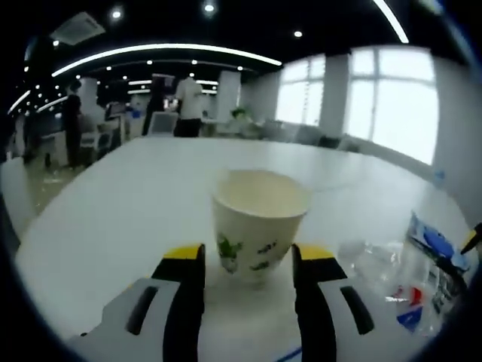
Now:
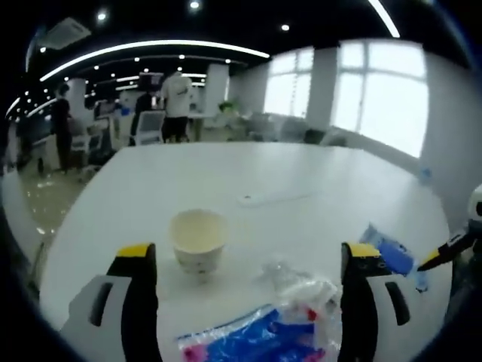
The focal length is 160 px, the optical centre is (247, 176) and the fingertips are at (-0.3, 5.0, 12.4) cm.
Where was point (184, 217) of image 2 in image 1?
[237, 176]
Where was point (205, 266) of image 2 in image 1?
[272, 253]
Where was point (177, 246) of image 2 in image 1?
[233, 208]
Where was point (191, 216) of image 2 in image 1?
[248, 174]
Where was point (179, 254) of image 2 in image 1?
[233, 227]
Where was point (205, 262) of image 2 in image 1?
[282, 240]
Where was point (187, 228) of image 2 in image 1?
[243, 189]
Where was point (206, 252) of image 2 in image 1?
[287, 218]
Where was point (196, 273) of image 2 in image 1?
[249, 270]
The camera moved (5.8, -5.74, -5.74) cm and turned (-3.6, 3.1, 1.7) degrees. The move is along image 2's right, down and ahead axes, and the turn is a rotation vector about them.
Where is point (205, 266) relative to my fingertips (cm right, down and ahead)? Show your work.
Match in image 1: (272, 253)
Lens distortion: too large to triangulate
Depth by eye ≈ 15.2 cm
Right of the camera ≈ -4.6 cm
Down from the camera ≈ 9.9 cm
Offset = (right, down, depth) − fingertips = (-4.6, 9.9, 15.2) − (-0.3, 5.0, 12.4) = (-4.3, 4.9, 2.8) cm
Between the fingers? no
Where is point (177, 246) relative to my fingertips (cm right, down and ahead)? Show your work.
Match in image 1: (233, 208)
Lens distortion: too large to triangulate
Depth by eye ≈ 13.6 cm
Right of the camera ≈ -6.9 cm
Down from the camera ≈ 6.9 cm
Offset = (right, down, depth) − fingertips = (-6.9, 6.9, 13.6) − (-0.3, 5.0, 12.4) = (-6.6, 1.9, 1.2) cm
Between the fingers? no
